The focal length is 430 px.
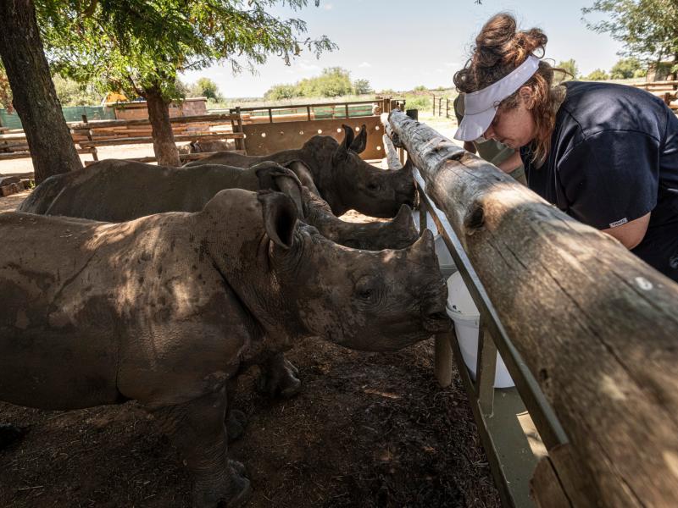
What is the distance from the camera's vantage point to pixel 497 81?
2531 mm

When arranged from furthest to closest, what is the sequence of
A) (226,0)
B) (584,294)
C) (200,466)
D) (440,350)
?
1. (226,0)
2. (440,350)
3. (200,466)
4. (584,294)

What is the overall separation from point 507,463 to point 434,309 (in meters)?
1.02

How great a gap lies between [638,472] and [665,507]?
69 millimetres

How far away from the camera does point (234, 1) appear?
40.8 ft

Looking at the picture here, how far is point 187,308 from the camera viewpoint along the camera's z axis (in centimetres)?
279

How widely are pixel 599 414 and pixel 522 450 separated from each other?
199cm

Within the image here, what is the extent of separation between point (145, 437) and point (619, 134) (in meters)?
4.36

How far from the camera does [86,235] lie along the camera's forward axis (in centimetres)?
329

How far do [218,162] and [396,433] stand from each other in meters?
5.32

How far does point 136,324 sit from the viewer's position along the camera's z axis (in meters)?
2.81

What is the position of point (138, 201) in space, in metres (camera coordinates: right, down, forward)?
(-2.46, -0.65, 5.42)

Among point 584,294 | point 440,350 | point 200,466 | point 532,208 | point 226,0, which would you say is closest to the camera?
point 584,294

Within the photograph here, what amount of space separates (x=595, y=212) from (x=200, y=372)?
257 centimetres

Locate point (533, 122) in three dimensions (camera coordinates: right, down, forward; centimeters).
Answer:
(124, -84, 263)

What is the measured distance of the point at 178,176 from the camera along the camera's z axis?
5.53 m

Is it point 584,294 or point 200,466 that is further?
point 200,466

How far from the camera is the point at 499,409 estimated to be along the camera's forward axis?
3112mm

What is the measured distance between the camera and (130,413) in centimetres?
431

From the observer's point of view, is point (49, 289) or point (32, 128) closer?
point (49, 289)

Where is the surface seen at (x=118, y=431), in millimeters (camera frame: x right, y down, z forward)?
(-2046, 1654, 4101)

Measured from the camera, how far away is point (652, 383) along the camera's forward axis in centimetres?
84

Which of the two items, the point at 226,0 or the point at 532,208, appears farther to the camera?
the point at 226,0
